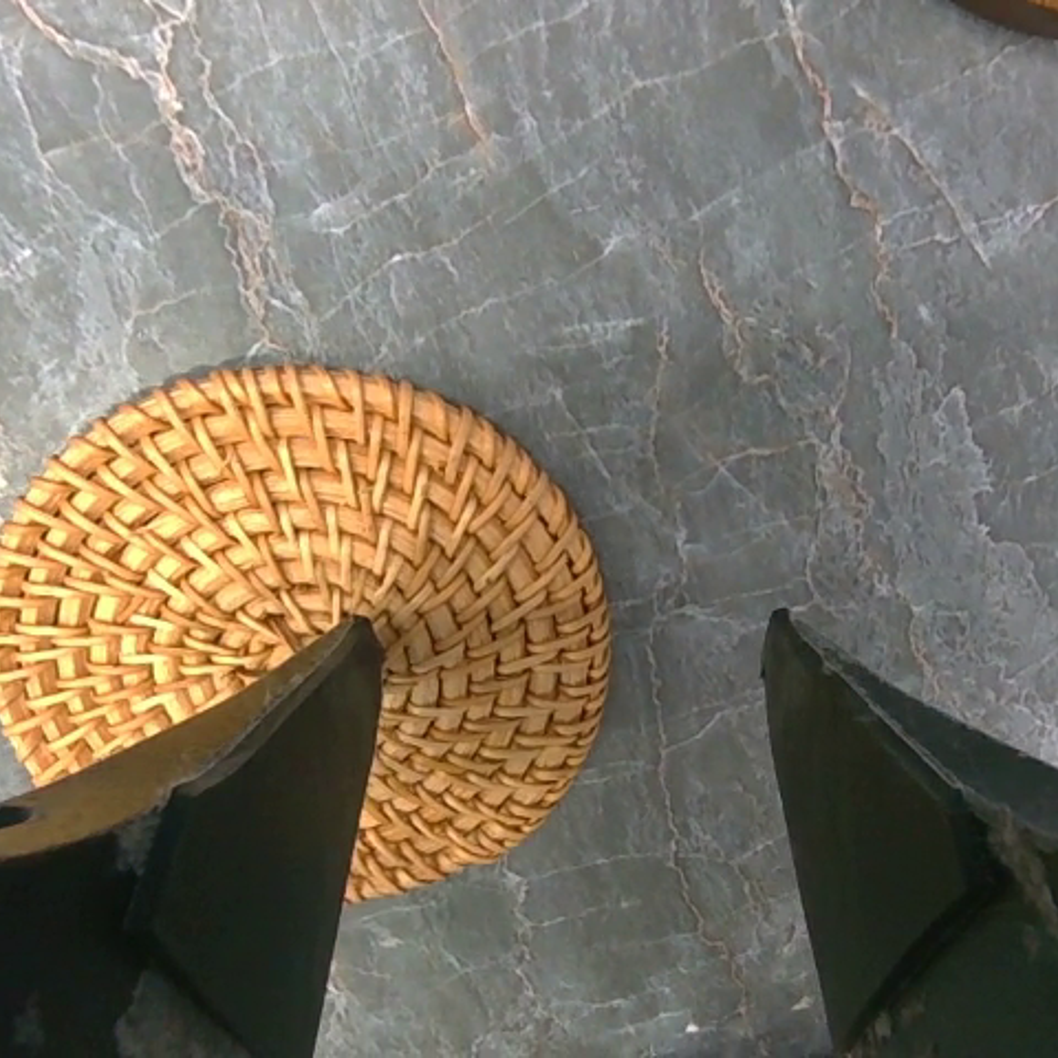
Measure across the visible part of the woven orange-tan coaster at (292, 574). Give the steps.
Physical size ≈ 10.0 cm
Opposite edges: (13, 506), (600, 723)
Apparent size = sqrt((600 - 13)^2 + (723 - 506)^2) = 626 px
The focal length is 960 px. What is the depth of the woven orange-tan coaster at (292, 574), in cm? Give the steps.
Depth = focal length * physical size / apparent size = 960 * 10.0 / 626 = 15.3 cm
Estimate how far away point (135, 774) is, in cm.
8.6
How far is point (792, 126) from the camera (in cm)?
14.2
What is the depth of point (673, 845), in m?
0.18
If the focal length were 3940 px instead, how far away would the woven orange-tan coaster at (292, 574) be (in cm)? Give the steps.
Depth = focal length * physical size / apparent size = 3940 * 10.0 / 626 = 62.9 cm
